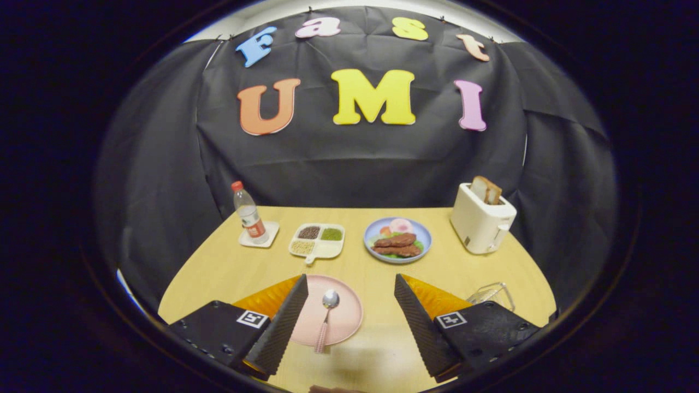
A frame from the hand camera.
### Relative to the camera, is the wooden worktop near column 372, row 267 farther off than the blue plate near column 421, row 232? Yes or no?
no

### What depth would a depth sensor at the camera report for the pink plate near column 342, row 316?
about 11.0 in

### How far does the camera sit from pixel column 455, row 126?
about 24.6 in

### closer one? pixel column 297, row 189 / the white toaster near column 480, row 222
the white toaster near column 480, row 222

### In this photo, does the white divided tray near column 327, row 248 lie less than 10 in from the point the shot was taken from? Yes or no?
no

